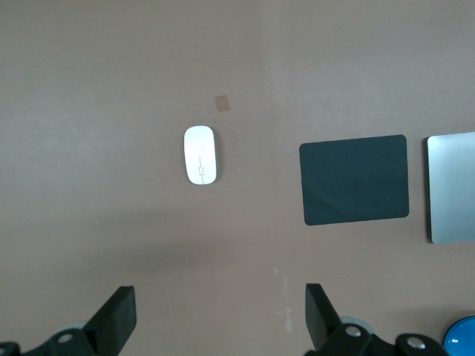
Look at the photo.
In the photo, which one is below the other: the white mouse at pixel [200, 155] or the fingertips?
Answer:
In the photo, the fingertips are below the white mouse at pixel [200, 155].
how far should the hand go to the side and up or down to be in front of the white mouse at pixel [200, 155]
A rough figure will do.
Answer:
Jog 6 centimetres left and 8 centimetres up.
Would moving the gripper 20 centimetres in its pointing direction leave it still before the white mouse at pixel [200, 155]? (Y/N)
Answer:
Y
